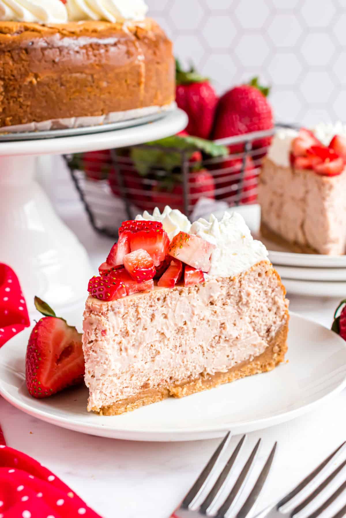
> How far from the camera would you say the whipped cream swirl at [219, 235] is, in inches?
approx. 19.0 inches
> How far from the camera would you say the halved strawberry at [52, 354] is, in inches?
approx. 18.3 inches
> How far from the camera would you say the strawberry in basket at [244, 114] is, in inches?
approx. 29.5 inches
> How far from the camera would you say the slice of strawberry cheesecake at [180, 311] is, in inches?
approx. 18.6 inches
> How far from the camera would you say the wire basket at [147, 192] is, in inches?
approx. 28.3 inches
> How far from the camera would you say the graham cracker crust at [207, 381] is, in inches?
approx. 19.2 inches
